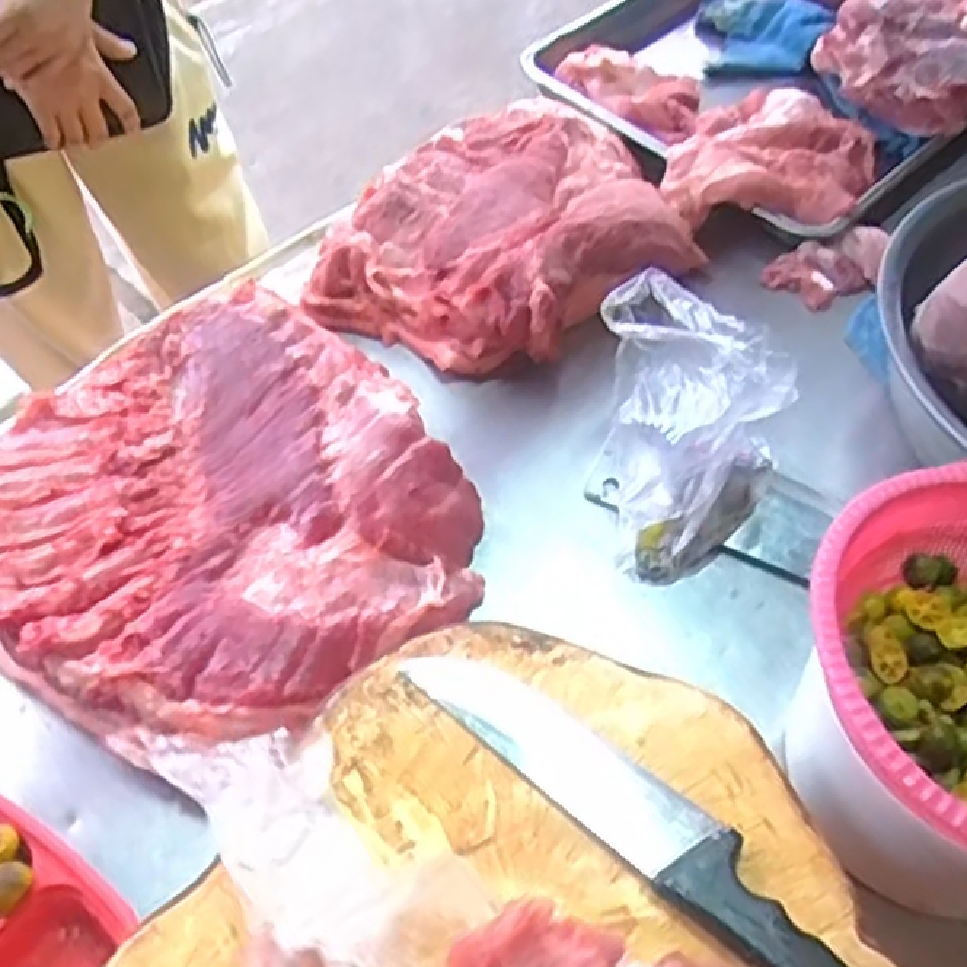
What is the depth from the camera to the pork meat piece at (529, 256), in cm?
88.2
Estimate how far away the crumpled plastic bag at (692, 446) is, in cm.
72.3
